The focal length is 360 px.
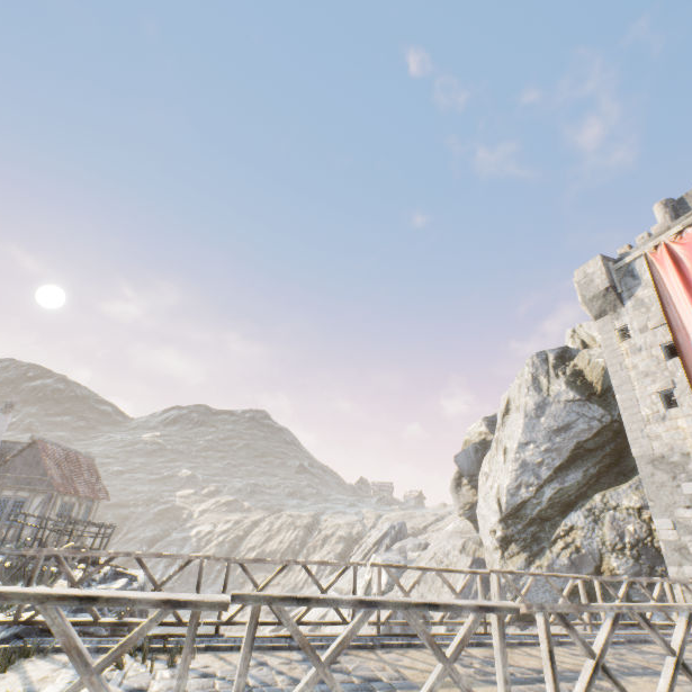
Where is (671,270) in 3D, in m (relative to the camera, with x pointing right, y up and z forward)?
(13.13, 3.02, 14.67)

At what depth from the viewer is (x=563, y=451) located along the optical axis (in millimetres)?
18339

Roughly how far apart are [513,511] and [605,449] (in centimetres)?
552

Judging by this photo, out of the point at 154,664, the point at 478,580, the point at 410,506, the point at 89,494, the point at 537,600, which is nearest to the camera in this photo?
the point at 154,664

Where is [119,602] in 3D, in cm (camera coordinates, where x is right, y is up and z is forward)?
(-176, -200, 276)

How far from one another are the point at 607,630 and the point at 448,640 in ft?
13.3

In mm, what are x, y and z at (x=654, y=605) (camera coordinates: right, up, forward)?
(3755, -3178, 4371)

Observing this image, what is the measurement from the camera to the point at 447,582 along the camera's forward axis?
7829 mm

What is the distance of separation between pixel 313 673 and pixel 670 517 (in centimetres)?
1617

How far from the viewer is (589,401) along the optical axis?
1843 centimetres

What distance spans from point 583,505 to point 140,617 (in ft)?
60.1

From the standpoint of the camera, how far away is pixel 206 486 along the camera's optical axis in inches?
2978

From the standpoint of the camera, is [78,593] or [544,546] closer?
[78,593]

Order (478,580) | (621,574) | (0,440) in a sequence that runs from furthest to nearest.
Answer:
1. (0,440)
2. (621,574)
3. (478,580)

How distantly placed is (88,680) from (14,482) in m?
27.0

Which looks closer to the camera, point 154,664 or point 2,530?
point 154,664

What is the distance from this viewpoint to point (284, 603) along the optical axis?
3120mm

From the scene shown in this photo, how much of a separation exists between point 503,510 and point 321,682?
17658mm

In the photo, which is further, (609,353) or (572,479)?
(572,479)

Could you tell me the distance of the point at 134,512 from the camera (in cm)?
5740

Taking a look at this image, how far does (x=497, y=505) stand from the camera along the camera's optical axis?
1992cm

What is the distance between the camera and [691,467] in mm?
12867

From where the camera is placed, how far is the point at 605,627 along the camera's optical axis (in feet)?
13.4
